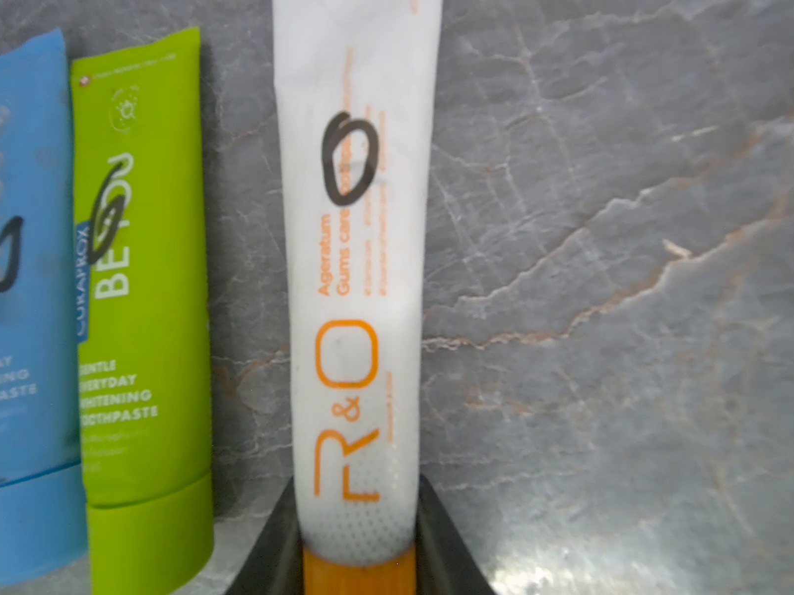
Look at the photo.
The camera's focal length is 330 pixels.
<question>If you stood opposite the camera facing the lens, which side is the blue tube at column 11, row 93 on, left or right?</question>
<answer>right</answer>
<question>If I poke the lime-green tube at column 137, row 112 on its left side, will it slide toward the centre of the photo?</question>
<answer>yes</answer>
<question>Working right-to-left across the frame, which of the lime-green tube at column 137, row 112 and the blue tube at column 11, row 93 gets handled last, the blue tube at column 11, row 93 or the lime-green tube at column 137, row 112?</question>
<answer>the blue tube</answer>
